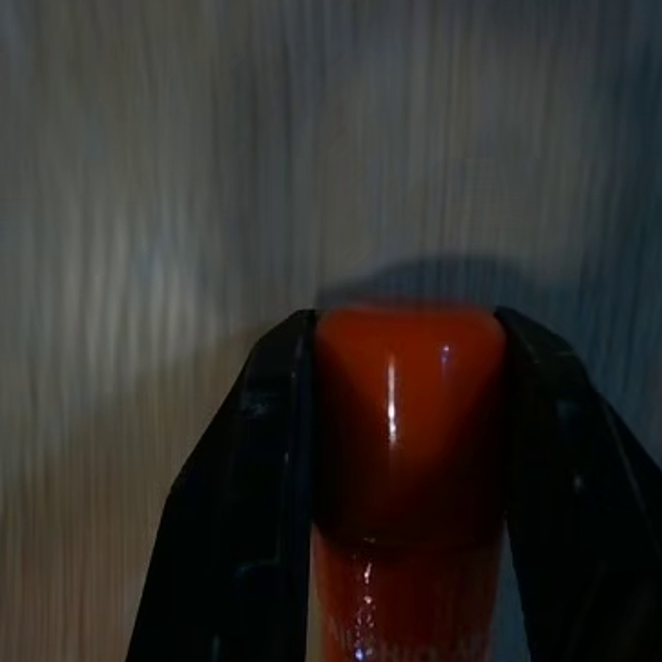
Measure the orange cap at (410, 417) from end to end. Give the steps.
Actual size ≈ 2.9 cm
Opposite edges: (410, 307), (410, 546)
Size in the image = 546 - 307 = 239 px
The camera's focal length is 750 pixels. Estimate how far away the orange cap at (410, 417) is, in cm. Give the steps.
Distance from the camera = focal length · actual size / size in the image = 750 · 2.9 / 239 = 9.1 cm
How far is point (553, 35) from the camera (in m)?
0.116
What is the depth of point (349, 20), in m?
0.118
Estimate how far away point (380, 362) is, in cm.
9.1
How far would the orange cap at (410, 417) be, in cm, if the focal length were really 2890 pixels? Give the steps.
Distance from the camera = focal length · actual size / size in the image = 2890 · 2.9 / 239 = 35.1 cm
